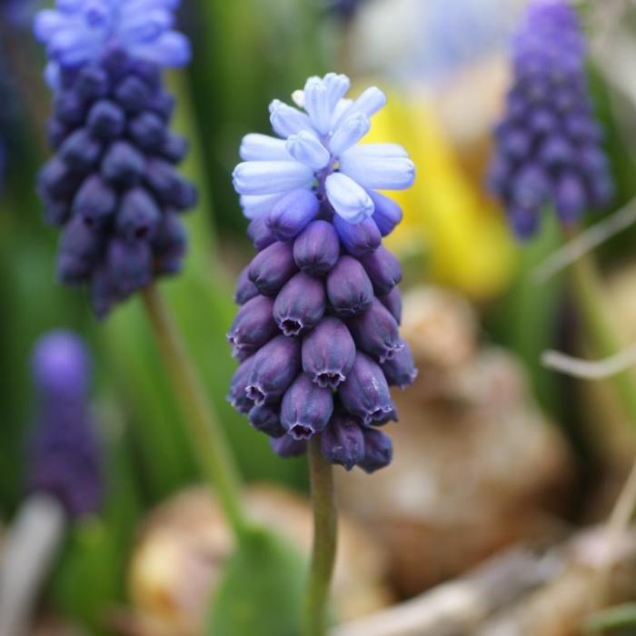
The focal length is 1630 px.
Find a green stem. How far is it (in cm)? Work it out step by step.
Position in the image: (196, 412)
Endpoints: (149, 286), (242, 531)
Span in the image = sqrt((242 - 149)^2 + (531 - 286)^2) = 262 px
Physical span ≈ 3.4 cm
Depth = focal length * physical span / span in the image = 1630 * 3.4 / 262 = 21.2 cm
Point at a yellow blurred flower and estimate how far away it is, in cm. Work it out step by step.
Position in the image: (443, 209)
Endpoints: (391, 96), (487, 296)
Span in the image = sqrt((487 - 391)^2 + (296 - 96)^2) = 222 px
Physical span ≈ 3.8 cm
Depth = focal length * physical span / span in the image = 1630 * 3.8 / 222 = 27.9 cm
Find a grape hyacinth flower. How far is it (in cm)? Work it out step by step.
Position in the image: (321, 277)
Endpoints: (321, 78), (329, 460)
Span in the image = sqrt((329 - 321)^2 + (460 - 78)^2) = 382 px
Physical span ≈ 3.9 cm
Depth = focal length * physical span / span in the image = 1630 * 3.9 / 382 = 16.6 cm
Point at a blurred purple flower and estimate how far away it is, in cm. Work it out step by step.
Position in the image: (64, 427)
Endpoints: (56, 332), (73, 516)
Span in the image = sqrt((73 - 56)^2 + (516 - 332)^2) = 185 px
Physical span ≈ 2.8 cm
Depth = focal length * physical span / span in the image = 1630 * 2.8 / 185 = 24.7 cm
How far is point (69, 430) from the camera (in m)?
0.245
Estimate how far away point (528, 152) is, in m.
0.219
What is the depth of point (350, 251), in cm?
16.7
